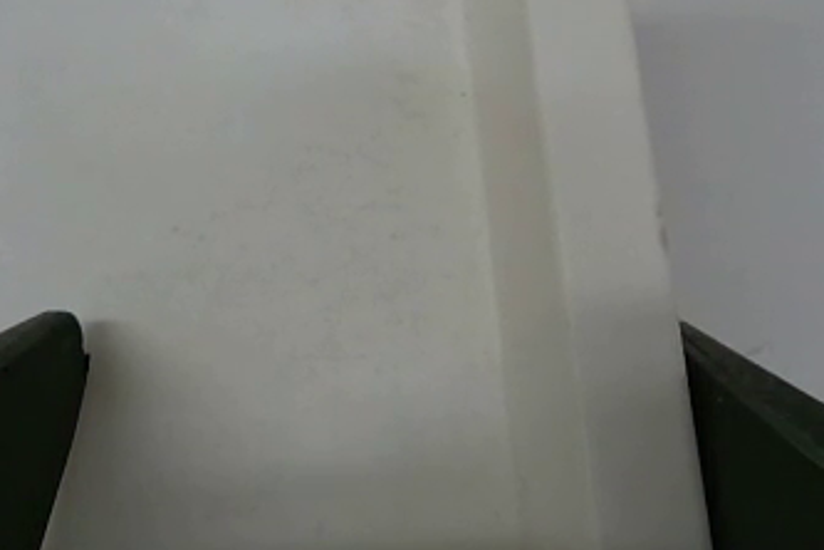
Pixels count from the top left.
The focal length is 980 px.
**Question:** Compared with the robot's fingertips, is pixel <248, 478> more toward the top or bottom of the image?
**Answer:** Pixel <248, 478> is closer to the bottom edge than the robot's fingertips.

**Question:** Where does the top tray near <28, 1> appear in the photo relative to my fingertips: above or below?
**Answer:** The top tray near <28, 1> appears above the fingertips in the photo.

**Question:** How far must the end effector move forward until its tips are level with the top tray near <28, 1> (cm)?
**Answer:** Looks like 5.4 cm.

